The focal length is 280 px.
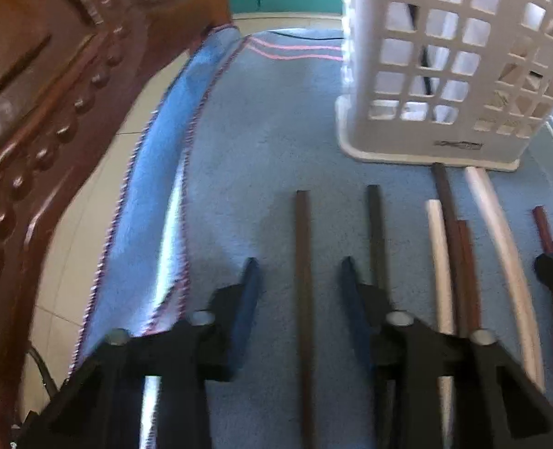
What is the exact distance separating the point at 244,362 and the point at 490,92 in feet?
0.60

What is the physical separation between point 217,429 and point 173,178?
13.1 cm

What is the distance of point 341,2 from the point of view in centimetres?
99.6

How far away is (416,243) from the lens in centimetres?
13.5

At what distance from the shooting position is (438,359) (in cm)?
6.0

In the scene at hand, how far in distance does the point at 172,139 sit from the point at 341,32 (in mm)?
206

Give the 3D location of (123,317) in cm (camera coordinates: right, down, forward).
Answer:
(-7.7, 4.8, 12.1)

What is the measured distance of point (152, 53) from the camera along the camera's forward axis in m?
0.12

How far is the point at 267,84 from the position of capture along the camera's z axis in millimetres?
191

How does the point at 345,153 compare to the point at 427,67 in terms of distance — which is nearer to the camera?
the point at 427,67

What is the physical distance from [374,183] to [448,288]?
7.3 cm

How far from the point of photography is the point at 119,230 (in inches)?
5.21

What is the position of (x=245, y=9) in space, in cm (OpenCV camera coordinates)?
(-17.7, -103.6, 106.7)

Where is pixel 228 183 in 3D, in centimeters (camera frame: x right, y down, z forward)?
(-2.7, -2.3, 15.6)

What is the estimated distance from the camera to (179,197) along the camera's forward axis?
0.477ft

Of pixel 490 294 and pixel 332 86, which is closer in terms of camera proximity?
pixel 490 294

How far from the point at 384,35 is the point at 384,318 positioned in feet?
0.37

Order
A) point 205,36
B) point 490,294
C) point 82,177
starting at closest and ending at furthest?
point 82,177
point 490,294
point 205,36

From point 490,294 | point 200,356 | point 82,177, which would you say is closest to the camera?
point 200,356

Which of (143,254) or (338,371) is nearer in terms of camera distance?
(338,371)

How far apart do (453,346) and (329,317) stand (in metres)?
0.06

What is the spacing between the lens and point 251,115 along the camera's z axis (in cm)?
17.8

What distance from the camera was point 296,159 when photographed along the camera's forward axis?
0.16m
